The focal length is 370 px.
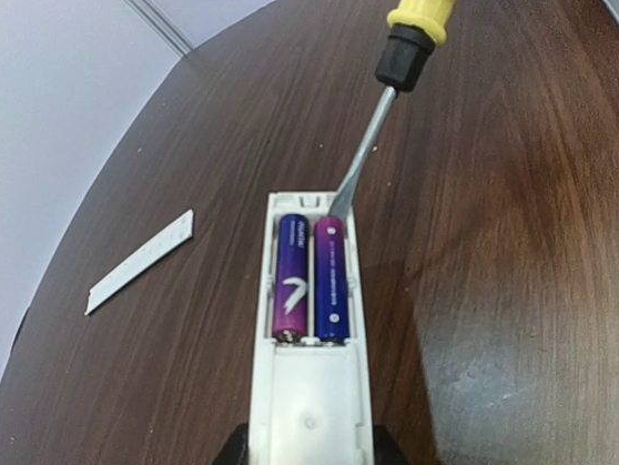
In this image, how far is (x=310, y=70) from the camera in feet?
1.004

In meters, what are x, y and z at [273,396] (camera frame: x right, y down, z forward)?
(-0.009, 0.039, 0.083)

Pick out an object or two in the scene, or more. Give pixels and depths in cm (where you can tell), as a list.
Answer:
- dark wood table (519, 305): 11.5 cm
- screwdriver (388, 103)
- remote control (308, 410): 8.1 cm

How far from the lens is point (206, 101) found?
0.423 m

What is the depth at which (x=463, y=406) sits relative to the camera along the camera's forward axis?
107 mm

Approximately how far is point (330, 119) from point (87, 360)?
27.2cm

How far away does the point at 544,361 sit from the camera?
10.0 cm

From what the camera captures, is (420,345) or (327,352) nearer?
(327,352)

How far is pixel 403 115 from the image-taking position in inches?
8.03

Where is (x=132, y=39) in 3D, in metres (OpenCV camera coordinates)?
(-0.370, -0.410, 0.656)

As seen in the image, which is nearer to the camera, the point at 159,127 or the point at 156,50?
the point at 159,127

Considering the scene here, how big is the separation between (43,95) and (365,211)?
25.30 inches

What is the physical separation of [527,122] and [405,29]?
0.094m

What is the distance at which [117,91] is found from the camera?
63.0cm

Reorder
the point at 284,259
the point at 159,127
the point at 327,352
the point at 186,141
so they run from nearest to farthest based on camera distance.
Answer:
the point at 327,352, the point at 284,259, the point at 186,141, the point at 159,127

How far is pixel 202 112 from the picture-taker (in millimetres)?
406

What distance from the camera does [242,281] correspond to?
203mm

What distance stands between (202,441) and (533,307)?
15.6 cm
